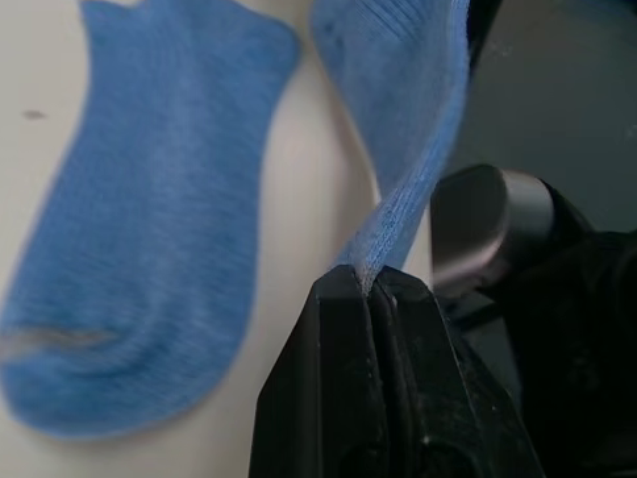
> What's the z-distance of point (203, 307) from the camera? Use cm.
16.0cm from the camera.
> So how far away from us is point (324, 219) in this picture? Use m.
0.193m from the camera.
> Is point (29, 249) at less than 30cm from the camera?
yes
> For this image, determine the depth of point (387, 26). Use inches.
That's 5.8in.
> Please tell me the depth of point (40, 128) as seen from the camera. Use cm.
Around 18.9cm.
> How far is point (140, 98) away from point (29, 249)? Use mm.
Roughly 78mm in a straight line.
